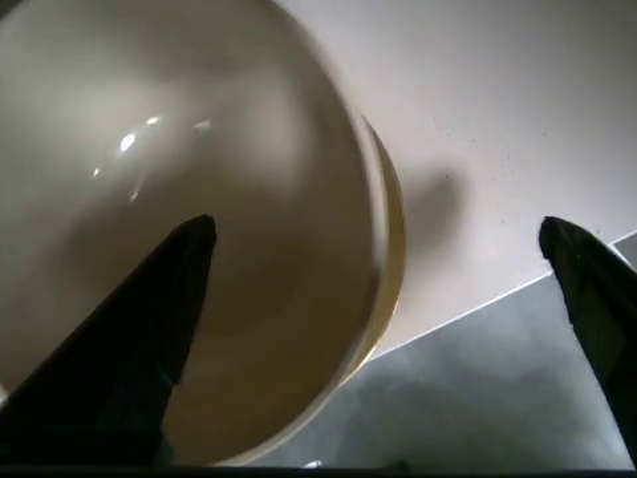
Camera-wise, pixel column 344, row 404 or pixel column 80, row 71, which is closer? Pixel column 80, row 71.
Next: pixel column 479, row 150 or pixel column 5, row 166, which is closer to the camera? Pixel column 479, row 150.
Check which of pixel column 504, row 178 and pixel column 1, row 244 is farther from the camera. Pixel column 1, row 244.
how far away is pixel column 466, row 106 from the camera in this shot About 0.161 m.
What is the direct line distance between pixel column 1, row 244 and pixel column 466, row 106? About 0.238 m.
